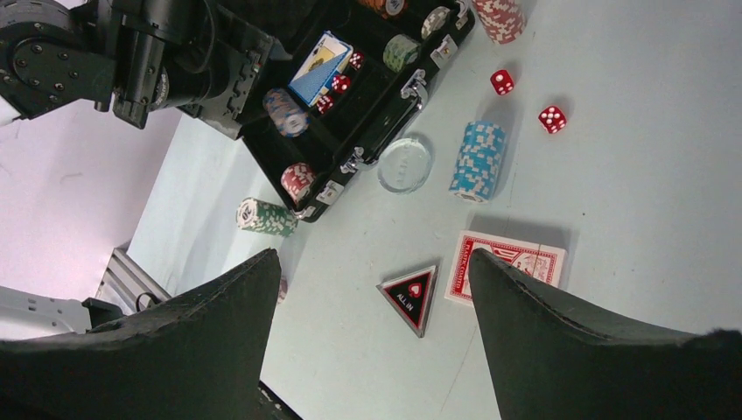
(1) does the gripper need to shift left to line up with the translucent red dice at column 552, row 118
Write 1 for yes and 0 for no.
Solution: 0
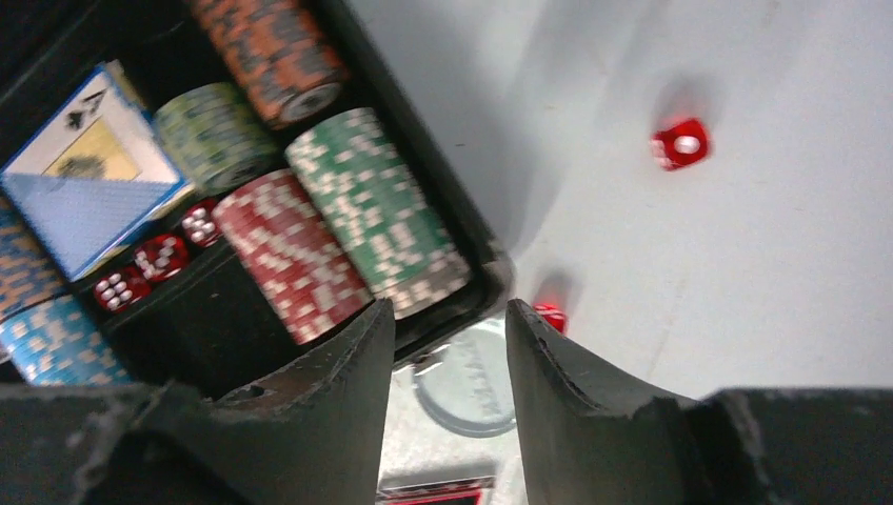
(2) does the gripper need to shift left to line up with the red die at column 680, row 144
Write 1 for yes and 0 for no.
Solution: 0
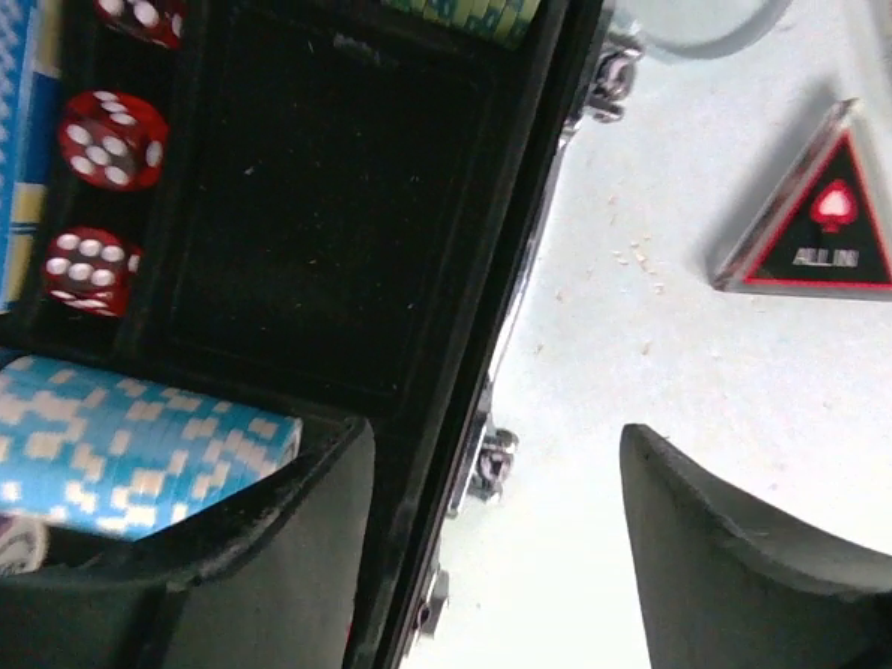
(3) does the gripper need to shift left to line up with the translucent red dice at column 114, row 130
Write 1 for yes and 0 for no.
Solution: 1
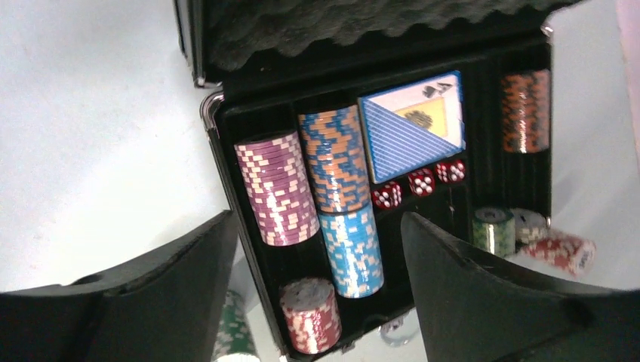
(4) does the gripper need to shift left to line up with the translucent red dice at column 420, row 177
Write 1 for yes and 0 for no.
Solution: 0
